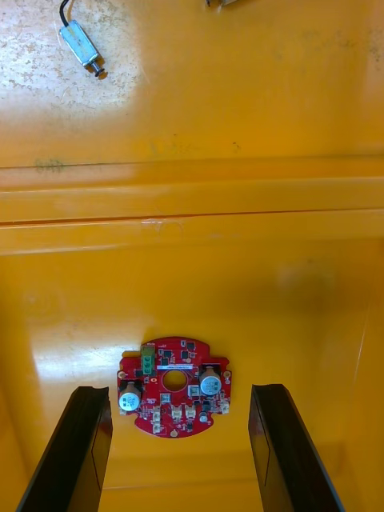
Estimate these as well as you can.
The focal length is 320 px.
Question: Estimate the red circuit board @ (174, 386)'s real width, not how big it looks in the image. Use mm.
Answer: Maybe 91 mm.

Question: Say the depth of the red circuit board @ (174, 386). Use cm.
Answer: Roughly 25.3 cm from the viewpoint.

